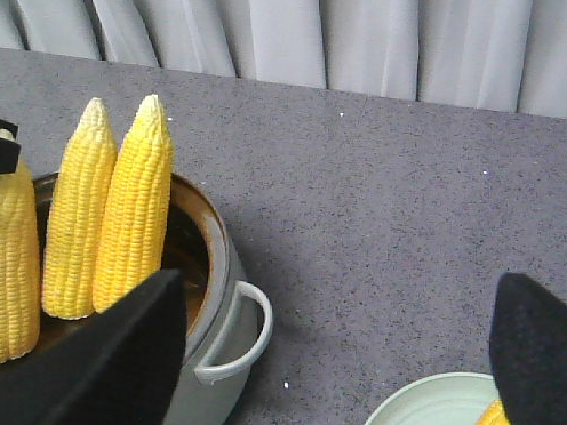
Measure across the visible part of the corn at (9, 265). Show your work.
Real size ≈ 13.8 cm
Edge pixels: (9, 174), (9, 359)
Size in pixels = 359 - 174 = 185 px
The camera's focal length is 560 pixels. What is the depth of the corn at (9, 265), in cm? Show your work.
Depth = focal length × real size / size in pixels = 560 × 13.8 / 185 = 41.8 cm
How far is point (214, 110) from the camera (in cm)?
73.2
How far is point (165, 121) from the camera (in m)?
0.444
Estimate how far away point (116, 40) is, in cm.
77.8
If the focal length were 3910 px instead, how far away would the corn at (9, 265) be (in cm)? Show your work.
Depth = focal length × real size / size in pixels = 3910 × 13.8 / 185 = 291.7 cm
